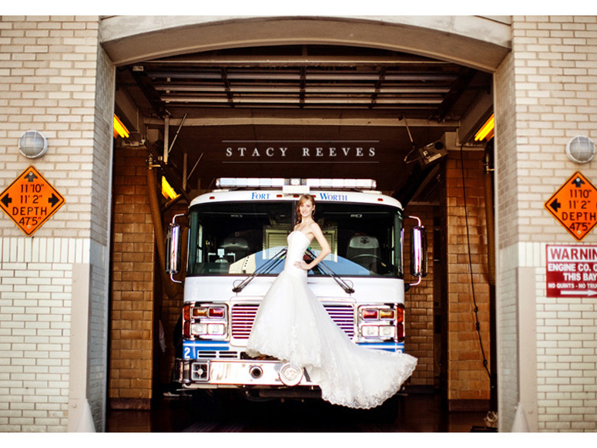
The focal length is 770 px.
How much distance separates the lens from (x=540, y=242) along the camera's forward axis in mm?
7672

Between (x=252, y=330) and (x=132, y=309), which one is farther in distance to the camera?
(x=132, y=309)

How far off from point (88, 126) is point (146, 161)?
4.13 m

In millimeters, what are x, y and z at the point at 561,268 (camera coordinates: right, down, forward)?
(2629, 446, 7626)

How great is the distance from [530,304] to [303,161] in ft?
21.3

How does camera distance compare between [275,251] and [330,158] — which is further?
[330,158]

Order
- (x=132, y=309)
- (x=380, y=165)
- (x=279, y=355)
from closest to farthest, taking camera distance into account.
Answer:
(x=279, y=355) → (x=132, y=309) → (x=380, y=165)

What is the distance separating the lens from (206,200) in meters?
8.58

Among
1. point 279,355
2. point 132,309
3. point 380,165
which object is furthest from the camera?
point 380,165

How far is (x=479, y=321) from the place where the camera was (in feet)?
39.2

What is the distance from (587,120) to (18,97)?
19.0ft

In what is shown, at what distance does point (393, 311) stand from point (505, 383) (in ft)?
4.57

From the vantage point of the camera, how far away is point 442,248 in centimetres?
1239

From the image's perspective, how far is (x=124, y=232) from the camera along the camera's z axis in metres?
12.0

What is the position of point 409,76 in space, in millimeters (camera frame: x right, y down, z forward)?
(1445, -1916, 9976)

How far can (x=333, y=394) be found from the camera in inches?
297

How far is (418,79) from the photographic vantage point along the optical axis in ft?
32.7

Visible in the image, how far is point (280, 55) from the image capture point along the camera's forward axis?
31.0 ft

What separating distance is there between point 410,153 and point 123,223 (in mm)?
4736

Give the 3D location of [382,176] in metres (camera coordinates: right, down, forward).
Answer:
(1.71, -0.98, 15.65)

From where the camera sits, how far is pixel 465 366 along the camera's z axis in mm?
11799

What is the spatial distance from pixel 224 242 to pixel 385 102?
12.6ft

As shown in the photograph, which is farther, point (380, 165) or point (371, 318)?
point (380, 165)
